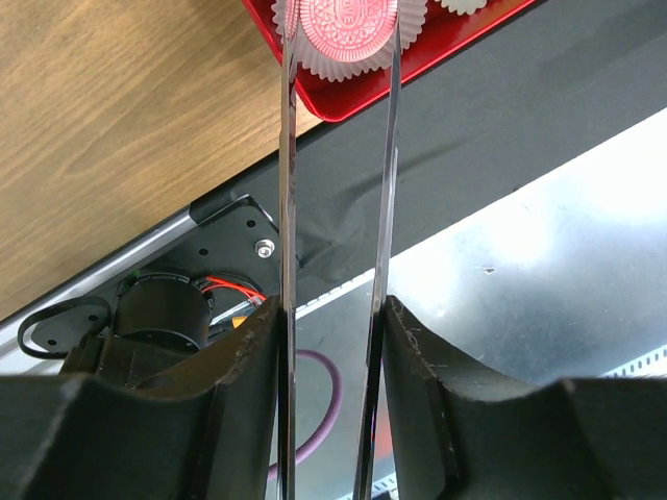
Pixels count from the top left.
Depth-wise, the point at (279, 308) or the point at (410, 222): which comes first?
point at (279, 308)
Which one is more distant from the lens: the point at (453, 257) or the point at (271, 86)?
point at (453, 257)
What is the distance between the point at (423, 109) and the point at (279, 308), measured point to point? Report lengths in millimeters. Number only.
190
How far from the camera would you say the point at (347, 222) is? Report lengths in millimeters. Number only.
303
